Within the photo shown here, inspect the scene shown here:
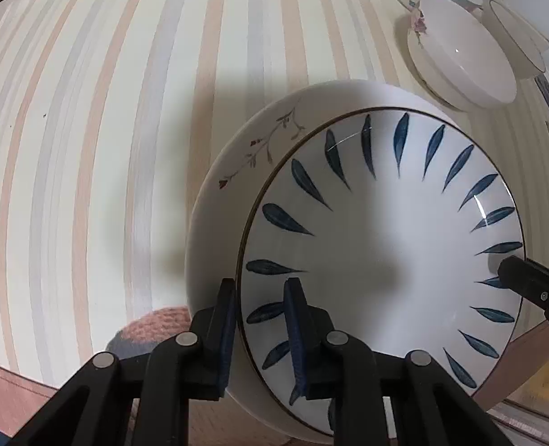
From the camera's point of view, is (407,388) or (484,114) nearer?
(407,388)

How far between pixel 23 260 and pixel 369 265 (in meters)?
0.23

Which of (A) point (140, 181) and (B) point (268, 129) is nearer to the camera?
(B) point (268, 129)

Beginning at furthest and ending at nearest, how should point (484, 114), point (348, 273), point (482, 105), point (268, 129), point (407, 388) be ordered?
point (484, 114) > point (482, 105) > point (348, 273) > point (268, 129) > point (407, 388)

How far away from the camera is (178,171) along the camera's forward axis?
0.531 feet

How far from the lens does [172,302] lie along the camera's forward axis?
153 millimetres

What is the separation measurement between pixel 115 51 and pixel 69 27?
8.5 cm

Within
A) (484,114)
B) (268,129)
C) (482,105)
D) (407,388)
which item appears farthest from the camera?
(484,114)

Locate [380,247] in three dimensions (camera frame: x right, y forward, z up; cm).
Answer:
(6.2, 15.4, -1.5)

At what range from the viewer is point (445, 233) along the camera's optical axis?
156 millimetres

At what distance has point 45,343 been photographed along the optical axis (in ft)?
0.44

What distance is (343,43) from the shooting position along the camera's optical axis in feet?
0.63

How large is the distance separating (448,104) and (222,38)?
206 millimetres

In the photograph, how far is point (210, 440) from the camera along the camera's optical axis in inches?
5.68

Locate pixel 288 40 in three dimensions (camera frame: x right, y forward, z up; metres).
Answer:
(0.013, 0.185, 0.144)

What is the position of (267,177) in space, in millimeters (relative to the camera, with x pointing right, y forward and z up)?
(-3, 122, 20)

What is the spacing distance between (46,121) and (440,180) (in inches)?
11.20

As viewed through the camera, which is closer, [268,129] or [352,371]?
[352,371]

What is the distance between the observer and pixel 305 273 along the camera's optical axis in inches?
5.59

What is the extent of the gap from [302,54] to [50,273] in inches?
9.63

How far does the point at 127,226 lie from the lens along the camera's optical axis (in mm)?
154

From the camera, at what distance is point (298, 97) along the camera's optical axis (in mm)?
124

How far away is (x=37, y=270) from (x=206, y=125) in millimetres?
158
